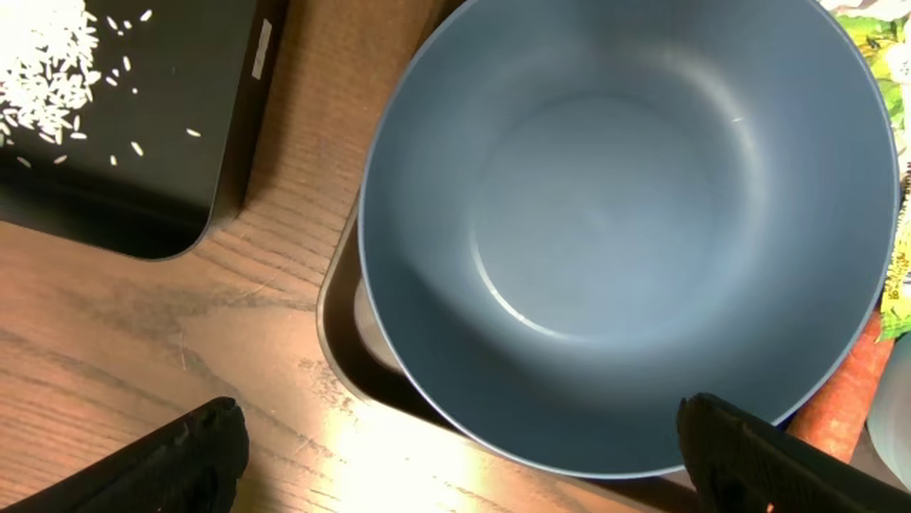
**How much does the wrist need to advance for the fingertips to be even with the carrot at (x=827, y=425), in cm? Just the number.**
8.9

**Should the arm shift up or down, in the image from its camera, to be aimed at the carrot at (x=827, y=425)?**
down

**The carrot at (x=827, y=425) sits on which side of the fingers, left or right?**
right

